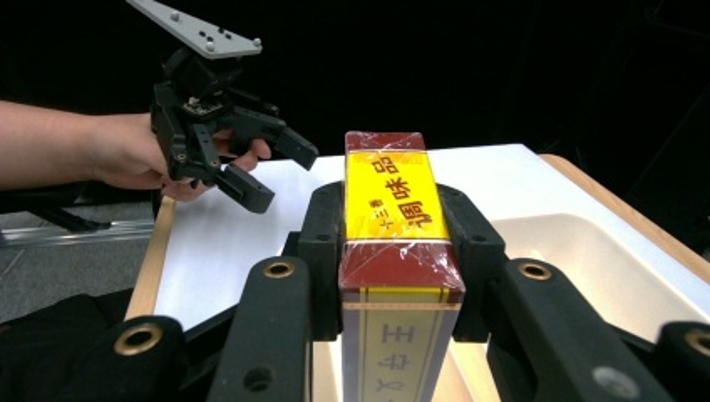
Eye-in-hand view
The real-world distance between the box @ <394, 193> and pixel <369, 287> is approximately 0.030 m.
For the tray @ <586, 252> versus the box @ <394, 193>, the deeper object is the tray.
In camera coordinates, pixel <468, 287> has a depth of 0.078 m.
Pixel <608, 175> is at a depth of 1.299 m.
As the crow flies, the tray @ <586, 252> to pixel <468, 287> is 0.246 m.
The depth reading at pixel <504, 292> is 0.069 m.
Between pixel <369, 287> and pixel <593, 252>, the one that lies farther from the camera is pixel <593, 252>.
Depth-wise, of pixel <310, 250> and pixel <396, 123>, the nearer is pixel <310, 250>.
